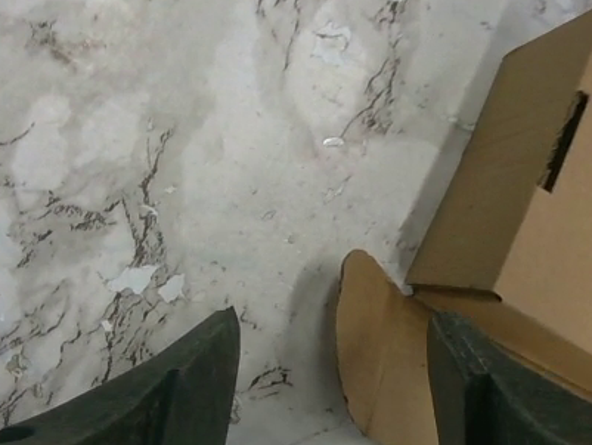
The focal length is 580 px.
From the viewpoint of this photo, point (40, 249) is 16.6 centimetres away.
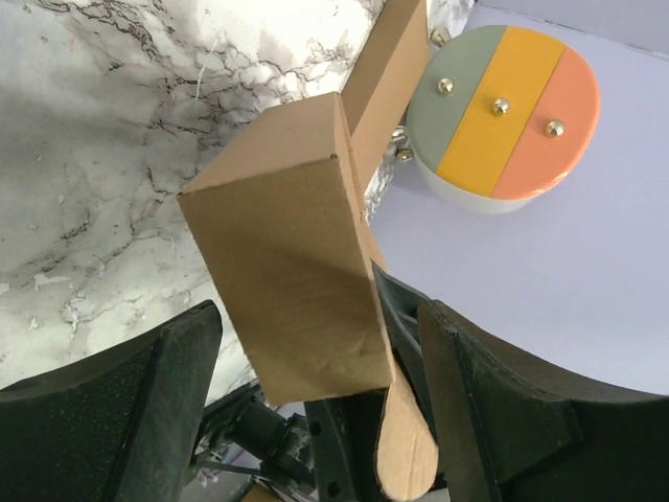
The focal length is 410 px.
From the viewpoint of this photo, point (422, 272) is 80.8 centimetres away.
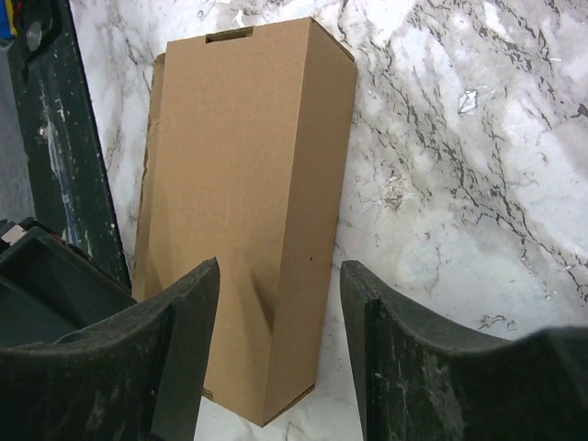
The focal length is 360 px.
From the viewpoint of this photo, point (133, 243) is 29.4 centimetres away.
